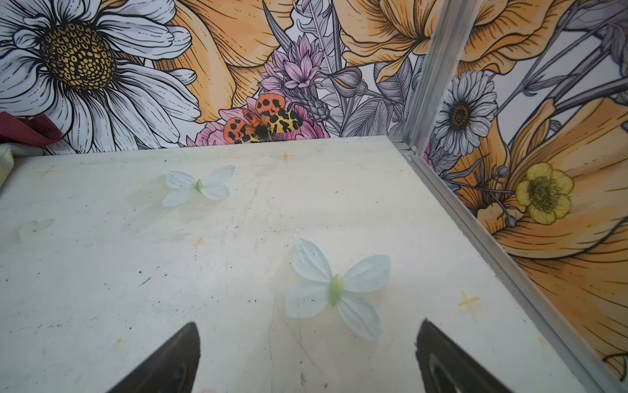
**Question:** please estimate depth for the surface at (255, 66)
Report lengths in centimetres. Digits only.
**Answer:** 36.2

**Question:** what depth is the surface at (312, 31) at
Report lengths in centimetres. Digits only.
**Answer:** 34.1

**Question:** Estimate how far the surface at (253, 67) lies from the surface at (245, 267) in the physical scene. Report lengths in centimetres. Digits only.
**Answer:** 30.6

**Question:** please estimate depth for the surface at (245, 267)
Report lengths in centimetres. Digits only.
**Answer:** 23.0

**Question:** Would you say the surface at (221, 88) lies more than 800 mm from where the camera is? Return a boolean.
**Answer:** false

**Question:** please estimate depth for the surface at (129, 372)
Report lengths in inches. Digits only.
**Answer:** 6.5

